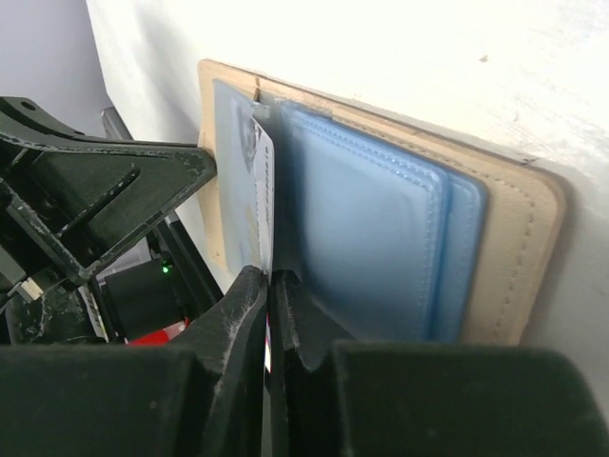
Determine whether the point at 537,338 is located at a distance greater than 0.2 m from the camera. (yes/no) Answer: no
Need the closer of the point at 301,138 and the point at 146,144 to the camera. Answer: the point at 301,138
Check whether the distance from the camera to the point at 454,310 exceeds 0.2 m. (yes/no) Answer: no
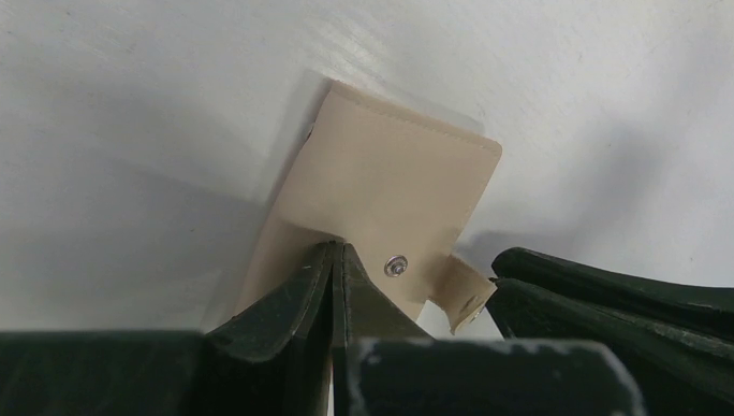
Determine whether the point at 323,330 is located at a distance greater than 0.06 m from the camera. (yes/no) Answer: yes
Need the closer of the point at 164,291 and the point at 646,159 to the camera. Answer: the point at 164,291
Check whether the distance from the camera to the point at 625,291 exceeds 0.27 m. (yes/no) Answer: no
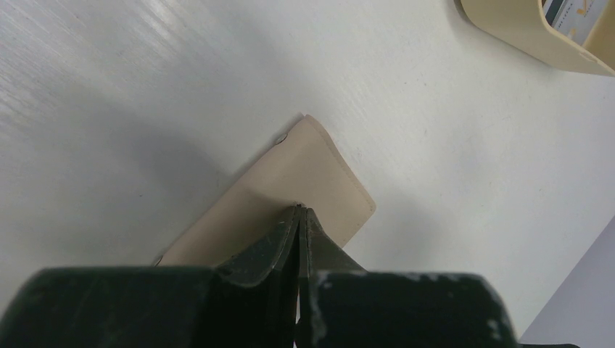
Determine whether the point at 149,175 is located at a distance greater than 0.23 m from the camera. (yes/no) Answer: no
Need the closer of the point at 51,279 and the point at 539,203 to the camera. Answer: the point at 51,279
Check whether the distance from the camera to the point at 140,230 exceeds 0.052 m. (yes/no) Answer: yes
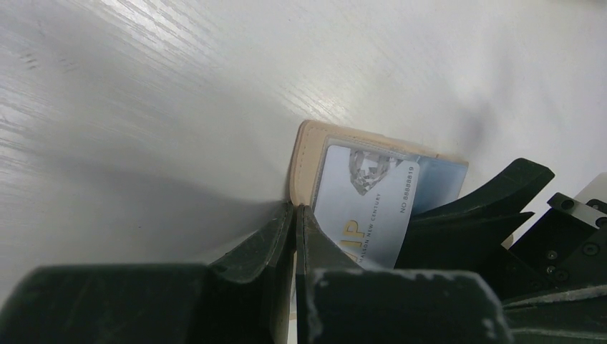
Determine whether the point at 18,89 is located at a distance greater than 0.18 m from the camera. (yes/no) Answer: no
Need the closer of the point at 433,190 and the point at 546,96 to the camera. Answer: the point at 433,190
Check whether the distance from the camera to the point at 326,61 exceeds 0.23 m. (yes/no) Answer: no
